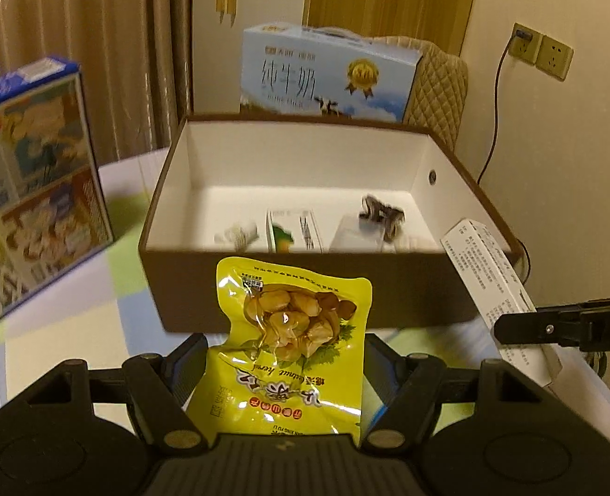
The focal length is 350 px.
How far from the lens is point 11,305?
28.3 centimetres

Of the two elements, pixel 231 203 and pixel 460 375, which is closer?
pixel 460 375

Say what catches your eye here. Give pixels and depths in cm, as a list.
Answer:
- blue milk carton (0, 206): 23.0 cm
- light-blue milk box (325, 80): 48.2 cm
- checked tablecloth (74, 313): 30.8 cm
- dark clip (379, 213): 43.6 cm
- open brown box (402, 292): 30.3 cm
- yellow snack packet (293, 332): 14.9 cm

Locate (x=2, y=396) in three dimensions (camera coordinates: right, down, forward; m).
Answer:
(-0.296, 0.146, 0.220)

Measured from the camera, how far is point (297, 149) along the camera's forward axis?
0.462m

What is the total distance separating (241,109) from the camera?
0.566 m

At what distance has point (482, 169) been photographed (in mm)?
866

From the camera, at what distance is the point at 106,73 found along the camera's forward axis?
3.603 feet

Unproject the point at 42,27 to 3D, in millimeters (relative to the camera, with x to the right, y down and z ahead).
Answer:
(-935, -815, 793)

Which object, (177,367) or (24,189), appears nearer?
(177,367)

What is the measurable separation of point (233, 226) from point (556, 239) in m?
0.793

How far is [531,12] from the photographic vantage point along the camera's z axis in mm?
563

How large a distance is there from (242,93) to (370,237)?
329 mm

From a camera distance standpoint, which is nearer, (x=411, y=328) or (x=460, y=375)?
(x=460, y=375)

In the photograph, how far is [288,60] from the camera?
0.480 m

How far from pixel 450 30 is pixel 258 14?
48.9 cm

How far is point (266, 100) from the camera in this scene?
1.772ft

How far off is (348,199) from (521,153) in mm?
581
